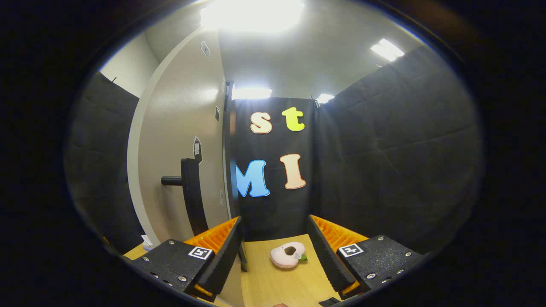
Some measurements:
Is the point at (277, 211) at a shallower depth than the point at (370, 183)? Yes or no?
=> no
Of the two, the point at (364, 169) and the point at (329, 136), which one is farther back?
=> the point at (329, 136)
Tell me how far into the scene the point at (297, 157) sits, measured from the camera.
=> approx. 32.9 cm
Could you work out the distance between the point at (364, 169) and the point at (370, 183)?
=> approx. 3.5 cm
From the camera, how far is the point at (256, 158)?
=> approx. 31.3 cm
